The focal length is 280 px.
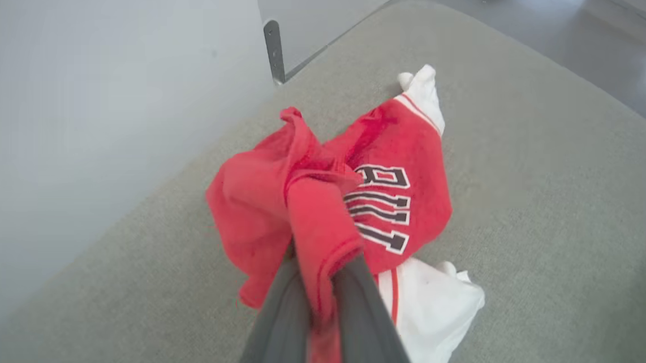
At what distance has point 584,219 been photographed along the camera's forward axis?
28.6cm

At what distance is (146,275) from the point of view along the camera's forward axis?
245 mm

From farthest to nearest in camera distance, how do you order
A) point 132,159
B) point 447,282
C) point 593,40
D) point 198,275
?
point 593,40 → point 132,159 → point 198,275 → point 447,282

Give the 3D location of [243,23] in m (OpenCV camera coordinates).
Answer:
(-0.121, -0.239, 0.407)

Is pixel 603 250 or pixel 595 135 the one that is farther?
pixel 595 135

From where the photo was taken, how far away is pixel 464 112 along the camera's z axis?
34.1 centimetres

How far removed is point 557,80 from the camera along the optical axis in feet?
1.262

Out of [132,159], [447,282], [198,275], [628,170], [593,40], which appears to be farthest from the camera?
[593,40]

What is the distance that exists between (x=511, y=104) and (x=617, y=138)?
0.149 meters

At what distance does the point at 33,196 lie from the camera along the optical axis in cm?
34.1

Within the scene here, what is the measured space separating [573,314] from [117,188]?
0.577 m

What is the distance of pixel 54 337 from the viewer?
222 millimetres

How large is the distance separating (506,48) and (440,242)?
13.85 inches

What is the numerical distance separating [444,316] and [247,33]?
44.7cm

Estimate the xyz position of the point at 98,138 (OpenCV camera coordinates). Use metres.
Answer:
(-0.296, -0.057, 0.359)

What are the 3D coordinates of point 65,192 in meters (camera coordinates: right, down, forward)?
(-0.350, 0.015, 0.370)

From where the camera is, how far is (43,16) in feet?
0.782

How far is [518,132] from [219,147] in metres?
0.354

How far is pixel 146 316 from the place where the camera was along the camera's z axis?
0.752 feet

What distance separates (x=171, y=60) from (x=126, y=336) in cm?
32.1

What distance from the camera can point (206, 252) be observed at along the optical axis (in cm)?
25.3
